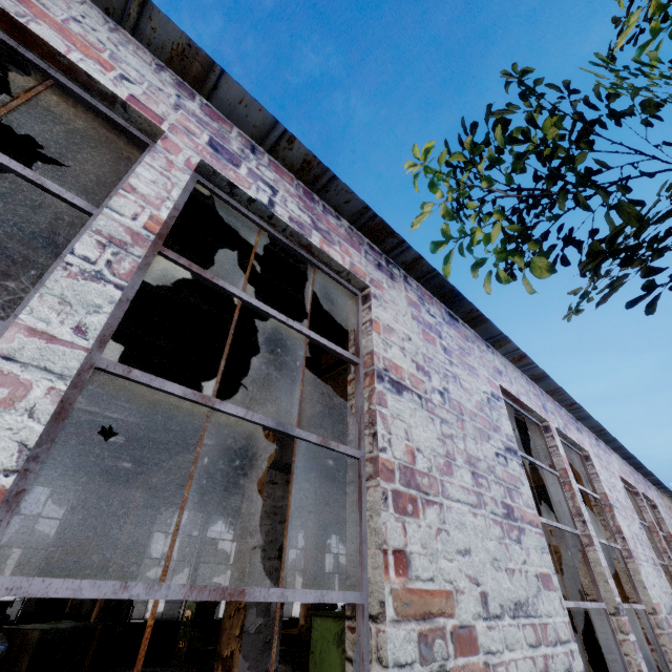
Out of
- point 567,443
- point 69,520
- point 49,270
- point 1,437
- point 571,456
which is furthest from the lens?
point 69,520

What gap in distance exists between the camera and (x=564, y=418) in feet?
20.9

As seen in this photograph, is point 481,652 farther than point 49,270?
Yes

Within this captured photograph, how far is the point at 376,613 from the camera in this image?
1.79m

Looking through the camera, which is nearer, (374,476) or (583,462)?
(374,476)

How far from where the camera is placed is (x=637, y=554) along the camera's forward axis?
5.75 m

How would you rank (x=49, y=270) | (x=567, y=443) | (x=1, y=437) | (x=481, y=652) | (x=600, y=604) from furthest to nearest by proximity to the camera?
(x=567, y=443) > (x=600, y=604) > (x=481, y=652) > (x=49, y=270) > (x=1, y=437)

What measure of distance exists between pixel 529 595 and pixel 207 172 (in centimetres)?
419

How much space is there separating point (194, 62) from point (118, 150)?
3.09ft

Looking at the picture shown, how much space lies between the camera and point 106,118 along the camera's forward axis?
2086mm

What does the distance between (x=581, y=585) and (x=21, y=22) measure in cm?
1655

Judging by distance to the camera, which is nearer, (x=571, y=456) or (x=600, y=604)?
(x=600, y=604)

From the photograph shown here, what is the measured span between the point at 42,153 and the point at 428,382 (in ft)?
12.7

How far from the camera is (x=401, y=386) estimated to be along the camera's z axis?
283 cm

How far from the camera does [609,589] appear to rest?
418 centimetres

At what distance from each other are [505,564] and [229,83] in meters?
4.39

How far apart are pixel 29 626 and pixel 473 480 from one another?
146 inches

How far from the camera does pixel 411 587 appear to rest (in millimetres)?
1947

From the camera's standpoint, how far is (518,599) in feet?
8.71

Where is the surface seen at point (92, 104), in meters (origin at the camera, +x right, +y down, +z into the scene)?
(-1.47, -1.40, 2.03)

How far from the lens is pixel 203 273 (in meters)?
2.05

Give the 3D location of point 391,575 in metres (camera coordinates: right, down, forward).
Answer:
(0.31, 1.34, 1.88)

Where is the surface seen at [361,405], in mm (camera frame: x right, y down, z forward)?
(195, 529, 2547)
